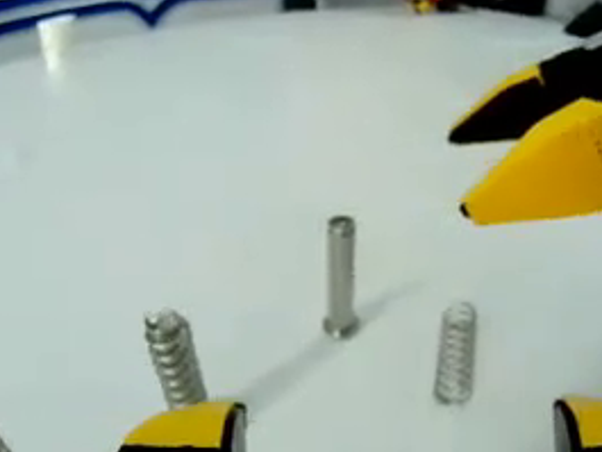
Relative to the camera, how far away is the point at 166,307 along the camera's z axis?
23.9cm

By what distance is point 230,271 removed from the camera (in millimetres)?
264

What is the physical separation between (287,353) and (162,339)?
0.256ft

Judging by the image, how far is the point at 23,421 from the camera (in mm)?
173

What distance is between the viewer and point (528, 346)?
0.203 m

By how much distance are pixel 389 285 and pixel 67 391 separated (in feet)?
0.557

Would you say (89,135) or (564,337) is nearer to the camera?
(564,337)

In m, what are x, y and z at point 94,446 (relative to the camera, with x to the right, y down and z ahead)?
(-0.086, 0.088, 0.166)

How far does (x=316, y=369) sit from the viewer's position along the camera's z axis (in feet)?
0.667

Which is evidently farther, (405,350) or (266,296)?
(266,296)

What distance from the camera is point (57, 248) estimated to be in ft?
0.928

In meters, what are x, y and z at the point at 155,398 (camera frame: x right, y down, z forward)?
(-0.064, 0.073, 0.190)

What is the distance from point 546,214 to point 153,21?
2.354 m

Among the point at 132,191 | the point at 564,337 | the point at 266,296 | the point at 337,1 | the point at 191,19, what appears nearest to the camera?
the point at 564,337

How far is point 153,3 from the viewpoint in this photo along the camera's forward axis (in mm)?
2057

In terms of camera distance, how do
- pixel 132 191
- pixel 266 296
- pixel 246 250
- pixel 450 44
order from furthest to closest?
1. pixel 450 44
2. pixel 132 191
3. pixel 246 250
4. pixel 266 296

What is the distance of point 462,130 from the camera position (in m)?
0.186

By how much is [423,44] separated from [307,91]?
15.88 inches

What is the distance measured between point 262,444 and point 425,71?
23.65 inches

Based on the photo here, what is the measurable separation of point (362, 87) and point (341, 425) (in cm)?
47.2

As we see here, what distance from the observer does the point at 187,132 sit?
1.467ft

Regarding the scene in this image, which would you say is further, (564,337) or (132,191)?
(132,191)

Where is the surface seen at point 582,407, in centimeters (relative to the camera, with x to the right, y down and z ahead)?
(5.9, 4.2, 8.7)
